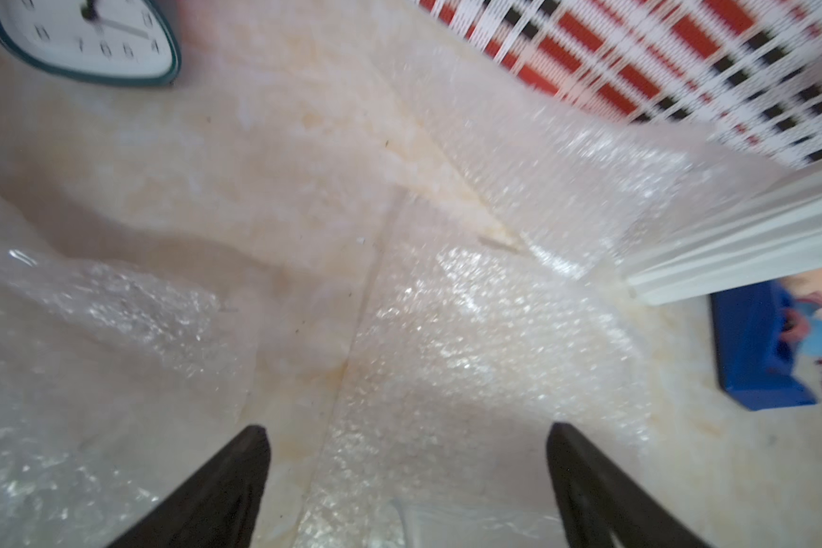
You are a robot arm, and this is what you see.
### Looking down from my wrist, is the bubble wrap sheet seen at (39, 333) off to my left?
Yes.

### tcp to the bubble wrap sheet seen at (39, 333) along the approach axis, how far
Approximately 4 centimeters.

